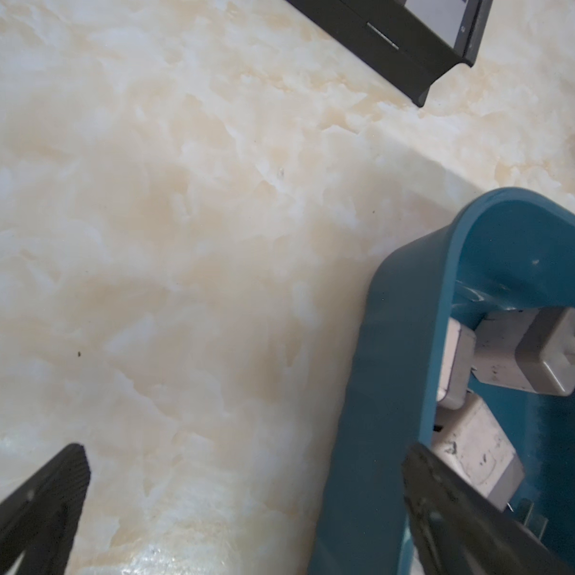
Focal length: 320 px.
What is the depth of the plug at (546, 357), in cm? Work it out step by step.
True span ≈ 3.8 cm
Edge pixels: (544, 394), (551, 307)
Apparent span = √((551 - 544)² + (394 - 307)²) = 87 px
Depth = focal length × true span / apparent span = 320 × 3.8 / 87 = 14.0 cm
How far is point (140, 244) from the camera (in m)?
0.151
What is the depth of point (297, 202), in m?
0.179
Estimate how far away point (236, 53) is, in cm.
18.1
